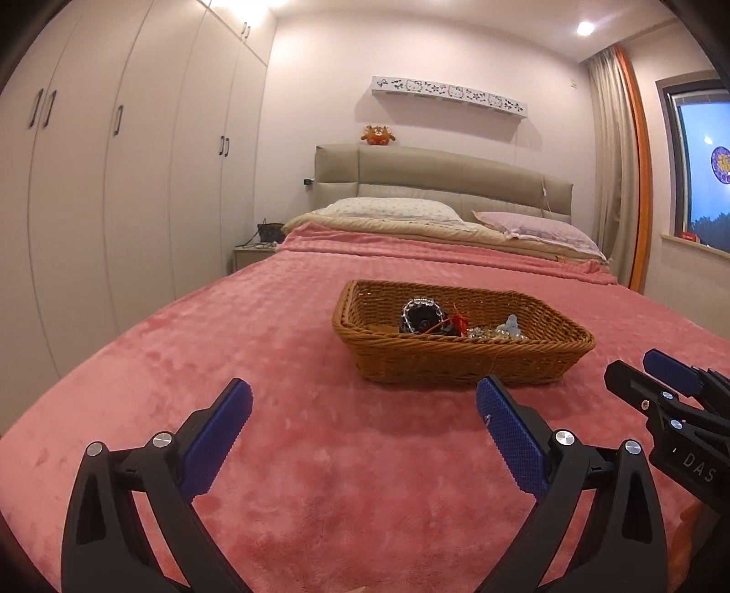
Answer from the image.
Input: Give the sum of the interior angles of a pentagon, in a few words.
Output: 540 degrees
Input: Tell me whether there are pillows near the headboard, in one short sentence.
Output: Yes, there are pillows near the headboard.
Input: Report the depth value at the wicker basket at pixel x=461, y=360.
Output: around 24 cm
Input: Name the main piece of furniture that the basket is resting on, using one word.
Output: Bed
Input: Could you check if the pink blanket at pixel x=283, y=455 is closer to the camera than 10 cm?
Output: nope
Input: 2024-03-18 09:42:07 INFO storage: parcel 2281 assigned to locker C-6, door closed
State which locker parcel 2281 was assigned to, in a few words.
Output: Locker C-6
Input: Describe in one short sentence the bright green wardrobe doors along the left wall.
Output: The wardrobe doors along the left wall are white, not bright green.
